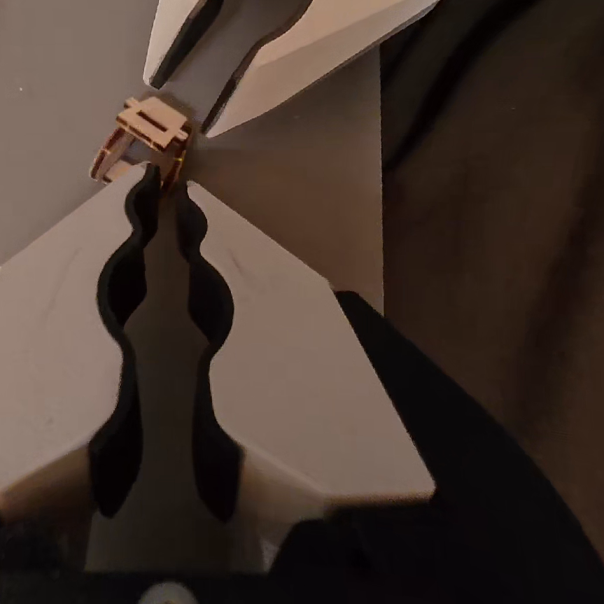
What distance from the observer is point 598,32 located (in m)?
0.190

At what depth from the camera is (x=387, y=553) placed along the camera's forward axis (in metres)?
0.066

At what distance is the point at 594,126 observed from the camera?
0.182 metres

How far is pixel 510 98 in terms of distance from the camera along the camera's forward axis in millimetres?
198

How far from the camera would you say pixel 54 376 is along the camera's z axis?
75 mm

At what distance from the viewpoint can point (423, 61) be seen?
21.6cm

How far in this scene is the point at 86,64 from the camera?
0.154 metres

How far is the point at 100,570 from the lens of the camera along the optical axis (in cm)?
13.6
